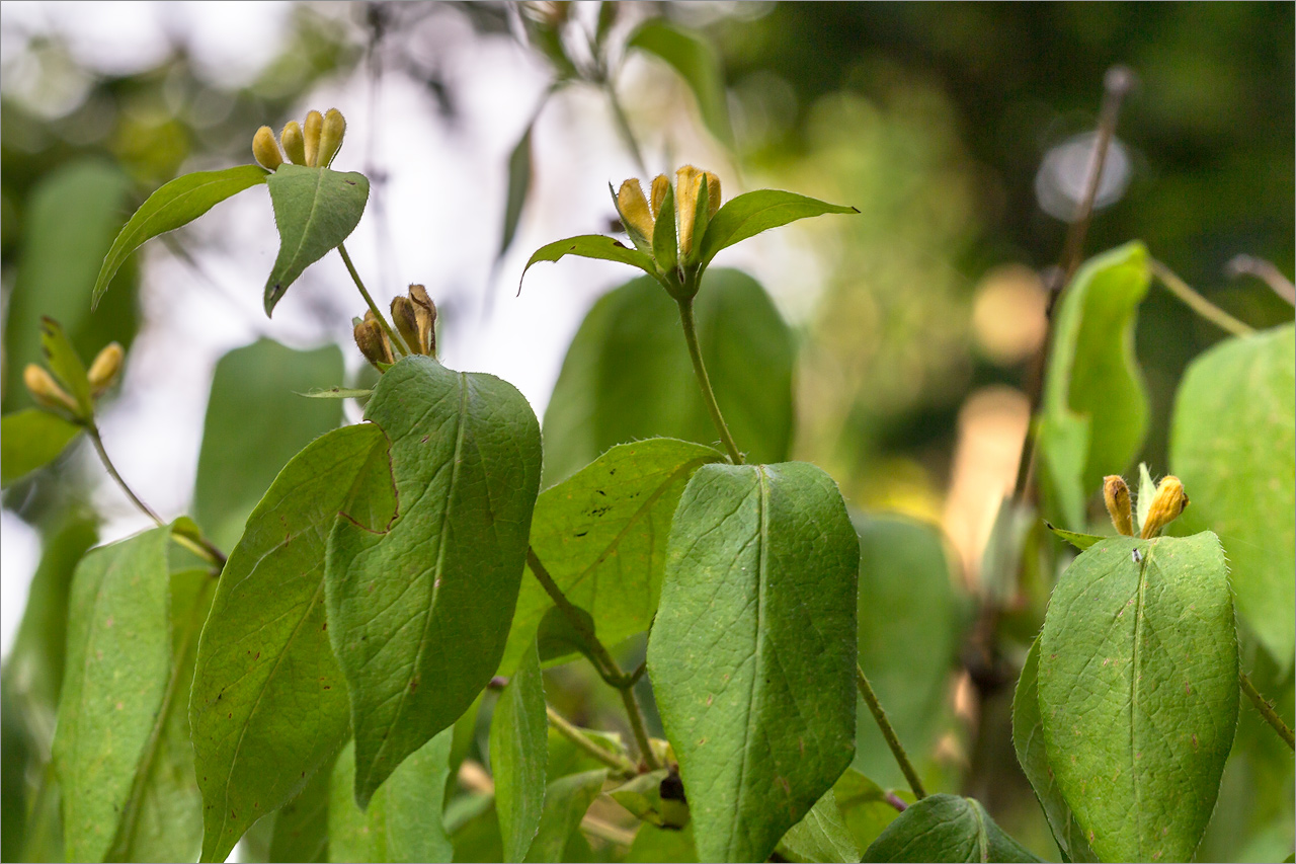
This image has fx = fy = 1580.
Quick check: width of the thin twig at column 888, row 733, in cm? 0.2
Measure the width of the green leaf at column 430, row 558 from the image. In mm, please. 26
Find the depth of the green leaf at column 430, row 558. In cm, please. 20.8
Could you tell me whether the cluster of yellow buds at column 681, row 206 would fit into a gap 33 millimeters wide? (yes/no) Yes
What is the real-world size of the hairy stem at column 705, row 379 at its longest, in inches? 1.0
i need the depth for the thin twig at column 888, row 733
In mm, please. 234
